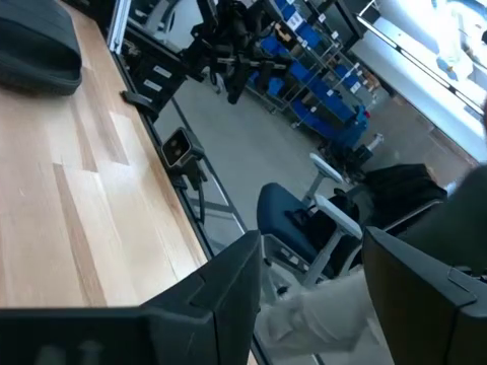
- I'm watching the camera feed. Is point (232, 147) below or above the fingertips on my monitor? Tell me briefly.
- Point (232, 147) appears above the fingertips in the photo.
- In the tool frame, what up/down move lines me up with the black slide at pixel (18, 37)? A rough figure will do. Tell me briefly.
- Move 84 mm up.
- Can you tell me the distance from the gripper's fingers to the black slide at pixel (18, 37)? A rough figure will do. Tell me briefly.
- Close to 379 mm.
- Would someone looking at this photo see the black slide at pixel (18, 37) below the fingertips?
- No.
